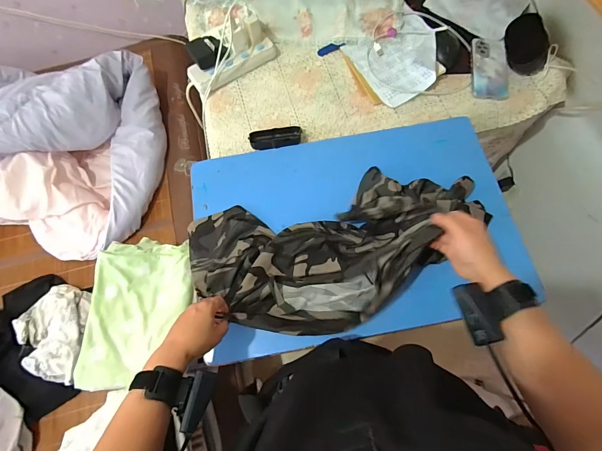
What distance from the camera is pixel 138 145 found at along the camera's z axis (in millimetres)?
1014

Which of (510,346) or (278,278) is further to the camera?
(278,278)

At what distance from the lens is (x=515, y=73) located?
737 mm

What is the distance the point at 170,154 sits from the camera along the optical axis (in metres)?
1.102

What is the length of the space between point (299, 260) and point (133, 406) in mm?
322

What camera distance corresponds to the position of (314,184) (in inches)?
26.90

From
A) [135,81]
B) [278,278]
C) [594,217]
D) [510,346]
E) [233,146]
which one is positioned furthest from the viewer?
[135,81]

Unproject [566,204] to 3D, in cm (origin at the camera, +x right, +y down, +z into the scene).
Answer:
(70.6, -5.7, 85.3)

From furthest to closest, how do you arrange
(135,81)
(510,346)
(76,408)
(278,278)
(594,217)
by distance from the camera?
(135,81) > (76,408) > (594,217) > (278,278) > (510,346)

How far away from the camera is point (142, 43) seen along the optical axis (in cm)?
124.5

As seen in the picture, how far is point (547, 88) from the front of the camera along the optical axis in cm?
72.1

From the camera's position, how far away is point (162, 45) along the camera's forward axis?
1248 mm

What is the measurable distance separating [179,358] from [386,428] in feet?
0.986

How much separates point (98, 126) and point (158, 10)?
52.1 cm

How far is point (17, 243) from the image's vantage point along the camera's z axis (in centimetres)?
102.4

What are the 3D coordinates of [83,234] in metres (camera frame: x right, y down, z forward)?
(-0.648, 0.027, 0.954)

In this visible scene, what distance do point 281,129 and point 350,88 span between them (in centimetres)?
20.2

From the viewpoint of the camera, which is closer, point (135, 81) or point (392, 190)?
point (392, 190)

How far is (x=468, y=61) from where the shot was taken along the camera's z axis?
76.2 cm

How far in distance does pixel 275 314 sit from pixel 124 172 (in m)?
0.716

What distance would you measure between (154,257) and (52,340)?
0.378 metres

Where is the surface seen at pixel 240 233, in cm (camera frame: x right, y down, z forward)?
(-11.4, 1.6, 60.8)

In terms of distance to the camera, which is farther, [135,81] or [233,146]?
[135,81]
